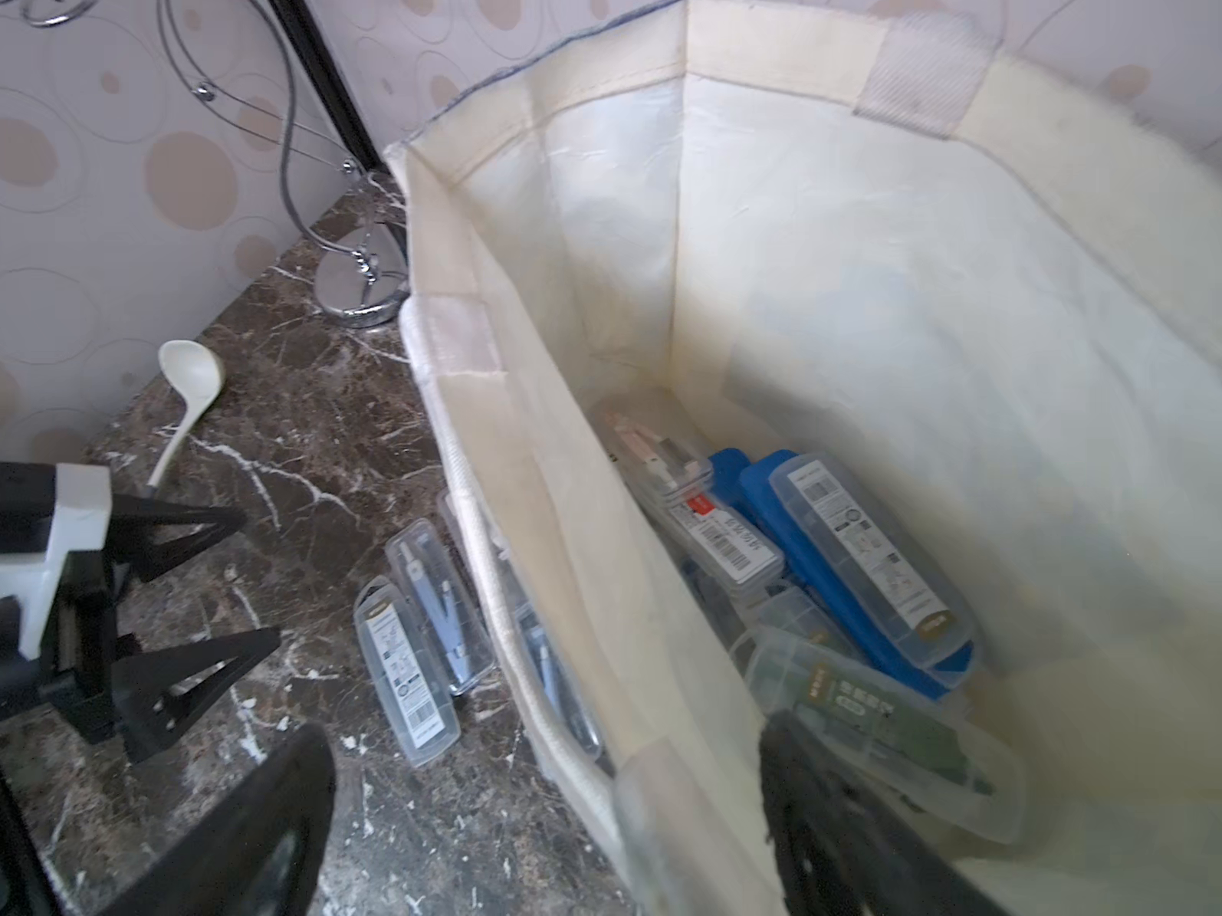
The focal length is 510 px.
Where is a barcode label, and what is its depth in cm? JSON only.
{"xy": [385, 626], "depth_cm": 41.0}
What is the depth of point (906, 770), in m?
0.259
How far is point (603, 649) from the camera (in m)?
0.140
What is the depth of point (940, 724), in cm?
26.2
